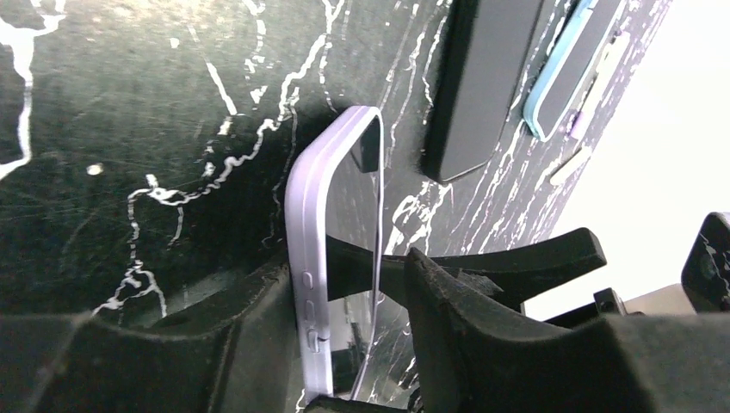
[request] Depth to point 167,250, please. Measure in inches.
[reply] Approximately 4.8 in.
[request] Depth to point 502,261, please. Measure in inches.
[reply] Approximately 7.6 in.
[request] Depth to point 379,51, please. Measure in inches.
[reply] Approximately 6.0 in.
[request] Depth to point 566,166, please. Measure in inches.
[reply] Approximately 19.6 in.
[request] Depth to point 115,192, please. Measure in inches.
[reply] Approximately 4.0 in.
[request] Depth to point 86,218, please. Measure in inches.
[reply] Approximately 3.9 in.
